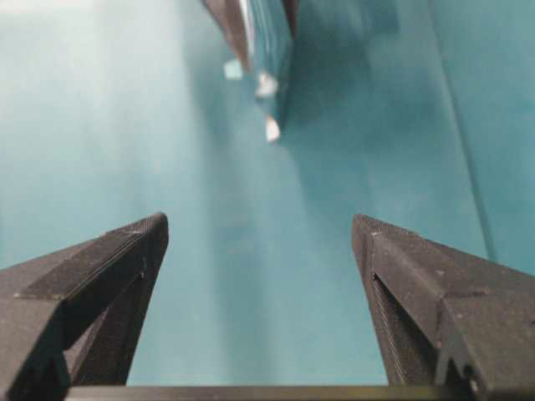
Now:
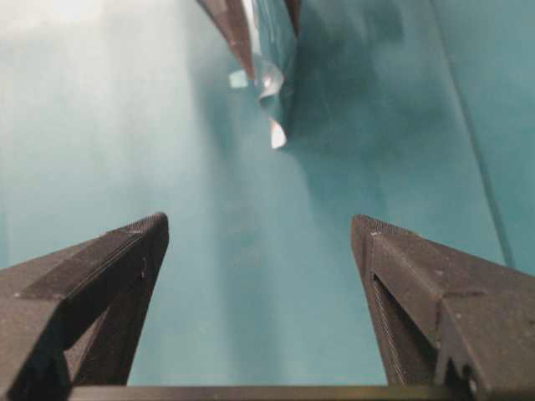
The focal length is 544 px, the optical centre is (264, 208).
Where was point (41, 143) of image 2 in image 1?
[36, 132]
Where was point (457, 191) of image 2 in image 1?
[446, 188]
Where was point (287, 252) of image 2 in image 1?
[280, 245]
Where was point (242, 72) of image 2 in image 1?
[238, 64]
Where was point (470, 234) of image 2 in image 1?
[457, 230]
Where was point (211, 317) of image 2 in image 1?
[206, 307]
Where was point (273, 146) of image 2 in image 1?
[268, 140]
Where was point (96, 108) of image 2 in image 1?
[91, 97]
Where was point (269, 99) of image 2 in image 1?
[265, 100]
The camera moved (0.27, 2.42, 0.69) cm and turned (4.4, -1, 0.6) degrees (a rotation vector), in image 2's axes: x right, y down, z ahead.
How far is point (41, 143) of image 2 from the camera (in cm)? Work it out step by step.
In image 1: (36, 132)
Lens distortion: small
Corrected for the turn = (36, 132) rotated by (-4.4, 1, -0.6) degrees = (48, 177)
Parallax in y = 177 - 143 = 34 px
Pixels from centre = 177 - 208 = -31 px
Depth = (focal length · move down - pixels from centre · move ahead) / parallax = (544 · 2.42 - (-31) · 0.69) / 34 = (1316.48 - (-21.39)) / 34 = 1337.87 / 34 = 39.3 cm
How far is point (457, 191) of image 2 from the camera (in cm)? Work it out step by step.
In image 1: (446, 188)
Lens distortion: small
Corrected for the turn = (446, 188) rotated by (-4.4, 1, -0.6) degrees = (457, 228)
Parallax in y = 228 - 191 = 37 px
Pixels from centre = 228 - 208 = 20 px
Depth = (focal length · move down - pixels from centre · move ahead) / parallax = (544 · 2.42 - 20 · 0.69) / 37 = (1316.48 - 13.8) / 37 = 1302.68 / 37 = 35.2 cm
